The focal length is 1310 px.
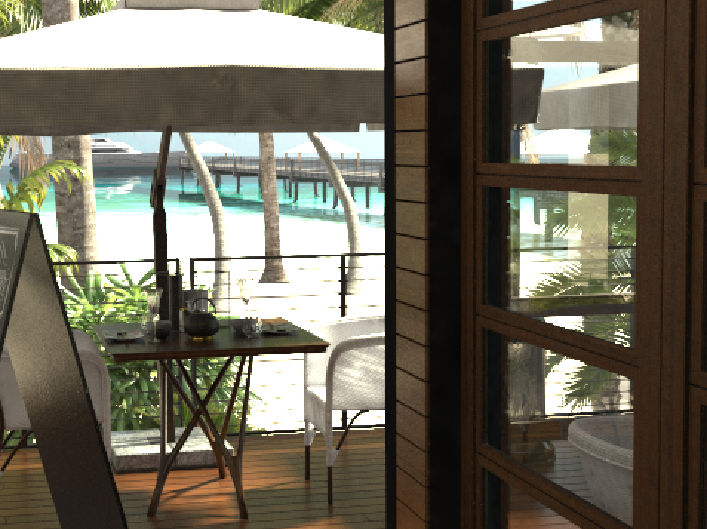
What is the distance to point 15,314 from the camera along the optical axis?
438 centimetres

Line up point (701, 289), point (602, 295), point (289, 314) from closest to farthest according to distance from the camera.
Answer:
point (701, 289) → point (602, 295) → point (289, 314)

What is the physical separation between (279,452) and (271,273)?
28.6 m

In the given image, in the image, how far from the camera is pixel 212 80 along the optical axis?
15.3 ft

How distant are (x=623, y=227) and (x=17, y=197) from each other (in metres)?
8.94

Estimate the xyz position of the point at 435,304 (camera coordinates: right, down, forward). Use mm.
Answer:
(265, 131, 4326)

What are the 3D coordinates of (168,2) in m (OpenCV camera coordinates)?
(-0.78, -1.11, 5.50)

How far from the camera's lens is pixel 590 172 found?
11.3 feet

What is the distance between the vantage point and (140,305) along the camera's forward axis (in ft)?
37.4

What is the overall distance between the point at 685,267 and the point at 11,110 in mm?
2498

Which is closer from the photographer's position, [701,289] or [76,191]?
[701,289]

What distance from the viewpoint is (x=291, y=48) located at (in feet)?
16.5

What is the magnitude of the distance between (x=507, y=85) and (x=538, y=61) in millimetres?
231

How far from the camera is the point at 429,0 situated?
4.23m

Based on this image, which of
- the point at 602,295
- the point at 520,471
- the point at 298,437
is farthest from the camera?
the point at 298,437

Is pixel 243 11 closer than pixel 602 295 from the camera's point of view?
No

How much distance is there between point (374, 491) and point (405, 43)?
2.42 m

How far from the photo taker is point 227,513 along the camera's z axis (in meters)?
5.68

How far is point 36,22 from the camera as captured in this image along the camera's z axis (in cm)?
2697

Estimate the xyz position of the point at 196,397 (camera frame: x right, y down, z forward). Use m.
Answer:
(-0.71, 0.60, 5.86)

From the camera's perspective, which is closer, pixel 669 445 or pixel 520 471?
pixel 669 445

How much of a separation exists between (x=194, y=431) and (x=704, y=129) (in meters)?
4.46

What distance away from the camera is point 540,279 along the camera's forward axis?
3801 mm
